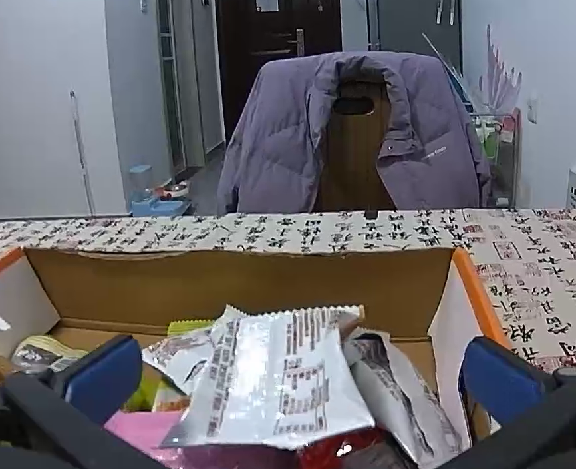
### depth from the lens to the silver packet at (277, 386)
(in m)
Roughly 0.15 m.

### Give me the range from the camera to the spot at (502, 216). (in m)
Roughly 0.55 m.

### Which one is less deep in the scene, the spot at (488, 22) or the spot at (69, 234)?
The spot at (69, 234).

